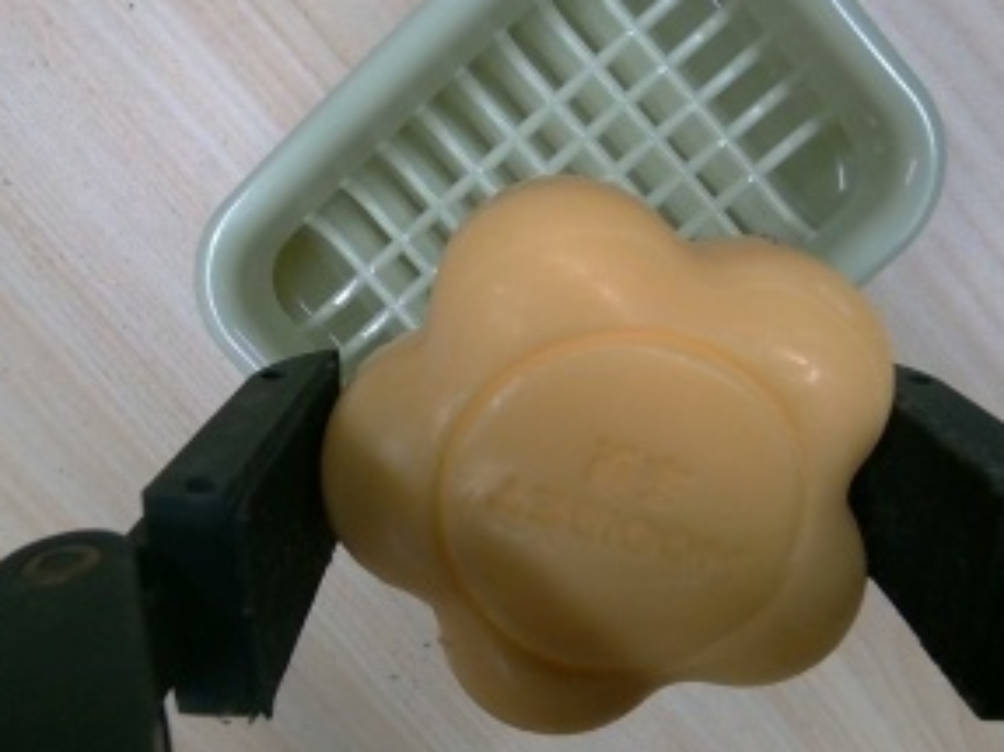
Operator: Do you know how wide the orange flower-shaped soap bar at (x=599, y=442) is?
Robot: 5.8 centimetres
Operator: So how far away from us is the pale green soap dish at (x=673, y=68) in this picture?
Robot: 14.4 centimetres
